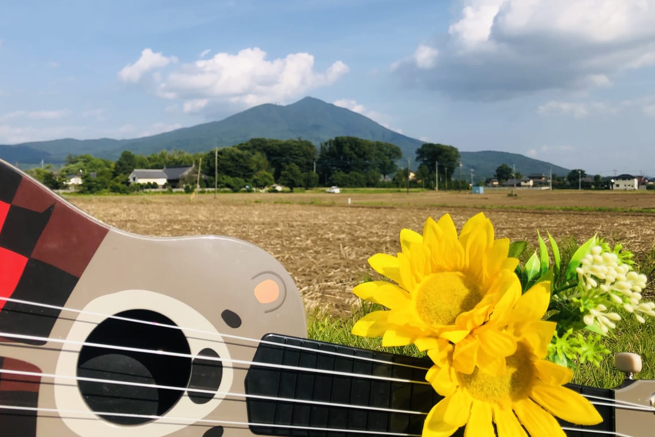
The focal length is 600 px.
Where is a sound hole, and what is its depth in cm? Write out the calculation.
Position in the image: (133, 368)
Edges: (96, 412), (172, 322)
Apparent size = sqrt((172 - 96)^2 + (412 - 322)^2) = 118 px
Physical size ≈ 5.3 cm
Depth = focal length * physical size / apparent size = 600 * 5.3 / 118 = 26.9 cm
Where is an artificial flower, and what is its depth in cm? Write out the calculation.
Position in the image: (442, 288)
Edges: (354, 326), (517, 259)
Apparent size = sqrt((517 - 354)^2 + (326 - 259)^2) = 176 px
Physical size ≈ 7.8 cm
Depth = focal length * physical size / apparent size = 600 * 7.8 / 176 = 26.6 cm
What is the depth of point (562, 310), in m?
0.266
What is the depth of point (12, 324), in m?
0.264
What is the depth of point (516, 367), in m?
0.264
